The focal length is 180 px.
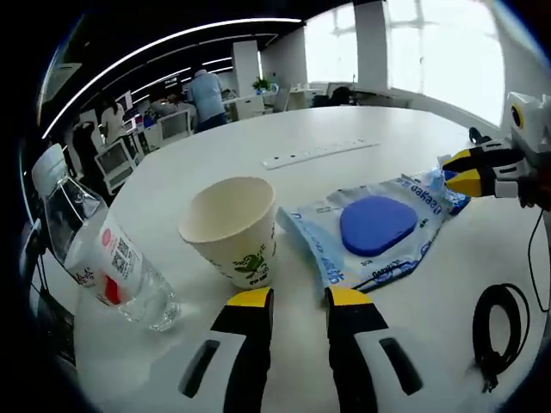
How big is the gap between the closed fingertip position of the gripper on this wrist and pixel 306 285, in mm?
37

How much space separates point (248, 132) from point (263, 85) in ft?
10.097

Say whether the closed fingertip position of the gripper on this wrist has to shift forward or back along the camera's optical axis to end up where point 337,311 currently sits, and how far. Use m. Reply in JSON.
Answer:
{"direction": "back", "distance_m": 0.039}

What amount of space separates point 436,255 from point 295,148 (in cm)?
35.1

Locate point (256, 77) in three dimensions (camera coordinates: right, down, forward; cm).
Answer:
(-108.6, -396.4, 424.3)

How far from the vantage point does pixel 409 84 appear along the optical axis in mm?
1662

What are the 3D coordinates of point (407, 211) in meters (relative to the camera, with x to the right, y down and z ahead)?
(0.146, -0.001, 0.199)

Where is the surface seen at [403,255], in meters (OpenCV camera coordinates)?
(0.114, 0.044, 0.160)

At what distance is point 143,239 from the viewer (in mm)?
211

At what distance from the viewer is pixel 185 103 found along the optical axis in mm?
1727

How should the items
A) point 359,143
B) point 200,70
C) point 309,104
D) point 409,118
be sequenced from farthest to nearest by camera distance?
1. point 309,104
2. point 200,70
3. point 409,118
4. point 359,143

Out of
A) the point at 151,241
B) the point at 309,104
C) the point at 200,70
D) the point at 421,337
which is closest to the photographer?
the point at 421,337

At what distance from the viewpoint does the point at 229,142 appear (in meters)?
0.498

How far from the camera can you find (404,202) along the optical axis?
21.5 centimetres

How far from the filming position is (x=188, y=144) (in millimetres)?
572

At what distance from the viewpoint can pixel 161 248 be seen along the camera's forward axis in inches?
7.77

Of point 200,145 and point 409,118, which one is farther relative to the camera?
point 409,118

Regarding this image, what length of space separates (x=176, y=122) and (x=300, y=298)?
2.410 meters

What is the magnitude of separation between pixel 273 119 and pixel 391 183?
623 mm

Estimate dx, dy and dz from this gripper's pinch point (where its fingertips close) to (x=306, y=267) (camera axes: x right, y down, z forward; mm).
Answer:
(16, 3, 45)

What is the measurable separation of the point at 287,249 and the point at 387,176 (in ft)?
0.728

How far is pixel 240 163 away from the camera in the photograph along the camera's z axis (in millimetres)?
367

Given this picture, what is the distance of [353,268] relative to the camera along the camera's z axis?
0.153 meters

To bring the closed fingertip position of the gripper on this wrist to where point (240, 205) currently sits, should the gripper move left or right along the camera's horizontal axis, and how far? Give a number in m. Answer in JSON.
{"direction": "left", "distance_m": 0.039}

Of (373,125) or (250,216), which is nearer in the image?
(250,216)

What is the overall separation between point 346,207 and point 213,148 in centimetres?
44.3

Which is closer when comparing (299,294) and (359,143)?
(299,294)
